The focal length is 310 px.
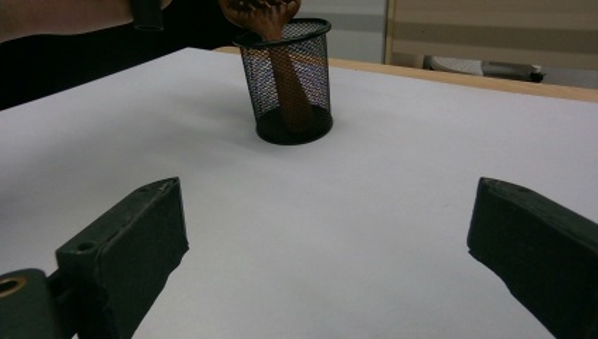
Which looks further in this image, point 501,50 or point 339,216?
point 501,50

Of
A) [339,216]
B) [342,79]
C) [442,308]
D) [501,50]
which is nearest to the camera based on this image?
[442,308]

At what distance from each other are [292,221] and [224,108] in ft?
0.731

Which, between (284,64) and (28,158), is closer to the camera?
(284,64)

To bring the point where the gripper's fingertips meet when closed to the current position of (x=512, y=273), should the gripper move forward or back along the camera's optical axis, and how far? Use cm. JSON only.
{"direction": "back", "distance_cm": 3.4}

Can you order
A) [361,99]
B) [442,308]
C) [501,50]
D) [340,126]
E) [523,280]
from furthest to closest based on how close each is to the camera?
1. [501,50]
2. [361,99]
3. [340,126]
4. [442,308]
5. [523,280]

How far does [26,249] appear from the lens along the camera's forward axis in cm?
22.1

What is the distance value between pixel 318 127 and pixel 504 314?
20.7 cm

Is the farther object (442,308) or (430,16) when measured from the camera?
(430,16)

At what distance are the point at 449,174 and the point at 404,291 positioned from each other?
0.118m

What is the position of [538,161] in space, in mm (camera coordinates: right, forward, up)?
(195, 247, 6)

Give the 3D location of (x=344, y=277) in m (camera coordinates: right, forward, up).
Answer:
(0.027, 0.180, -0.064)

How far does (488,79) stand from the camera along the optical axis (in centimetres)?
44.0

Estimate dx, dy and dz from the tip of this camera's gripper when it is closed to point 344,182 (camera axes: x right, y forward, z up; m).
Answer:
(0.029, 0.138, -0.005)

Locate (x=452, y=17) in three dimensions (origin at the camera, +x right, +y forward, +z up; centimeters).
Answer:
(62.8, 124.3, 61.8)

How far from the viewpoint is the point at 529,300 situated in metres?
0.074

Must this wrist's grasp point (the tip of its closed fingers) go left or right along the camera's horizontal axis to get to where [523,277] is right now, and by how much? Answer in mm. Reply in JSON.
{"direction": "right", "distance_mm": 47}

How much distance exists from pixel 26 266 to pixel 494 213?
10.87 inches

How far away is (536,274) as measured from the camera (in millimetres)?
72

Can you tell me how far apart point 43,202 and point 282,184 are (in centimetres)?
21.0

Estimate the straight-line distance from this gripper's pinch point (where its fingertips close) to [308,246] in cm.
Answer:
9.9

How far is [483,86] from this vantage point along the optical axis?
0.421 meters

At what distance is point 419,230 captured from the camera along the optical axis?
0.666ft

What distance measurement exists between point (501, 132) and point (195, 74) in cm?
44.6

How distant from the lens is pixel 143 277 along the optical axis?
0.225 ft

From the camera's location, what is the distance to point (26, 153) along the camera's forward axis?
1.119 ft

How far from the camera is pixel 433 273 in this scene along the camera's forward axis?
0.177m
